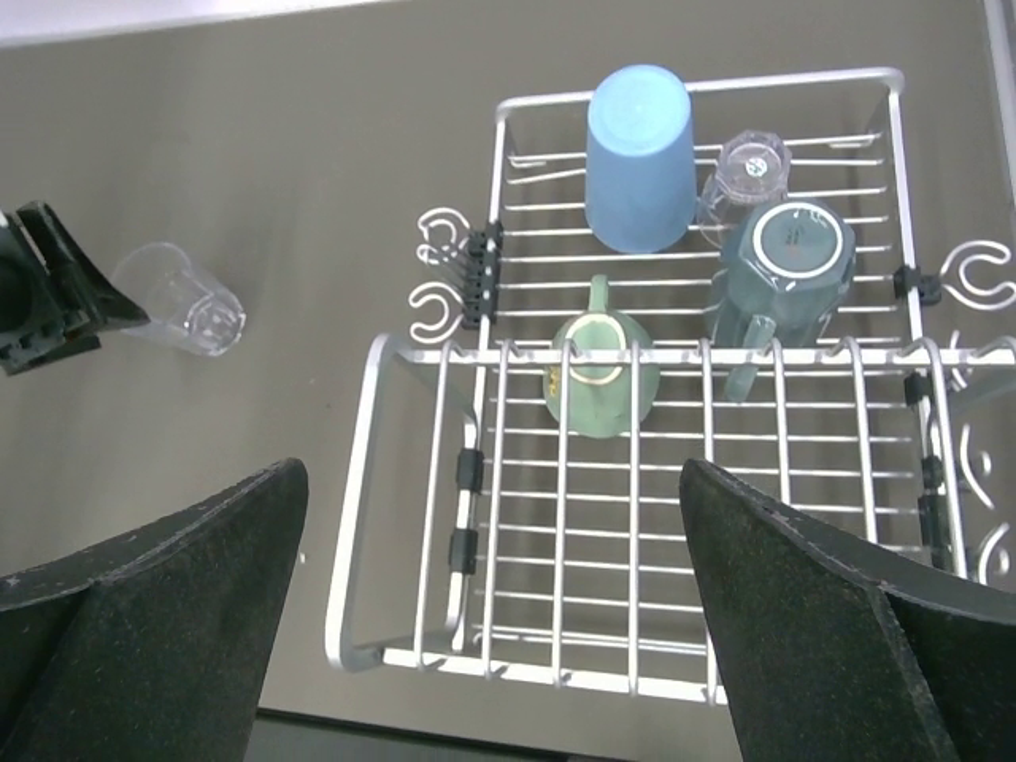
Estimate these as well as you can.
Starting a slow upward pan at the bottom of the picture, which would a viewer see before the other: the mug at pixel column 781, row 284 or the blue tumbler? the mug
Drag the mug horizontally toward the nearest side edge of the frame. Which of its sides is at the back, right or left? left
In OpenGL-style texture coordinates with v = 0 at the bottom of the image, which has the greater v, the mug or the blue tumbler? the blue tumbler
